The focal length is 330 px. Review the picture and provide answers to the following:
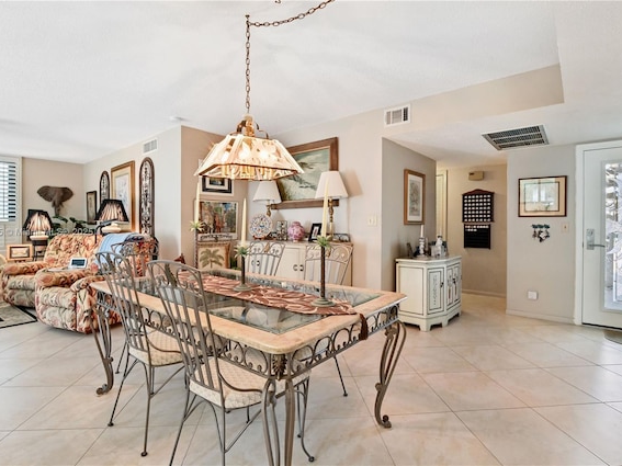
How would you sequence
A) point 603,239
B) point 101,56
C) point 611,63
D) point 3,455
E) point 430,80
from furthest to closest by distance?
point 603,239
point 430,80
point 101,56
point 611,63
point 3,455

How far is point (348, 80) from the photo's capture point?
2924 millimetres

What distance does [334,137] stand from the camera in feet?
13.2

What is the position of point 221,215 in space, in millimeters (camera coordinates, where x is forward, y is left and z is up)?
(4644, 1276, 247)

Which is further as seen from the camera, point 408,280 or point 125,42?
point 408,280

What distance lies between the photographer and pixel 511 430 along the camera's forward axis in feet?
6.10

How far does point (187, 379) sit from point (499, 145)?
4.04 meters

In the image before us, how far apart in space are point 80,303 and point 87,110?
2133 millimetres

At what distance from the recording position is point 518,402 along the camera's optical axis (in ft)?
7.01

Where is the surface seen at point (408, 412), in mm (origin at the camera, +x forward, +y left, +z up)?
(2015, -590, -1091)

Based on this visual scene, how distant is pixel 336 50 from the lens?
7.96 feet

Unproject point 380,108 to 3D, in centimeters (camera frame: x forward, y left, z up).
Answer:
(359, -74, 135)

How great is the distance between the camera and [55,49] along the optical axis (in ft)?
7.81

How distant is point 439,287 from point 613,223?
1.93m

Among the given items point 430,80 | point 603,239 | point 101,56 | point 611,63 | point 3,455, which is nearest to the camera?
point 3,455

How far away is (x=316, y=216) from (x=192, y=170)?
173 centimetres

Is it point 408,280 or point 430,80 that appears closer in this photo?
point 430,80

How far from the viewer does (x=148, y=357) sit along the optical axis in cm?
173

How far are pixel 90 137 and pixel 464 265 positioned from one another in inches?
242

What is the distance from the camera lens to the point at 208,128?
14.1ft

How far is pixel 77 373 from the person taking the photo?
2.47m

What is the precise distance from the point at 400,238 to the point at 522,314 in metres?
1.77

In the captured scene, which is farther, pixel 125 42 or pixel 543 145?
pixel 543 145
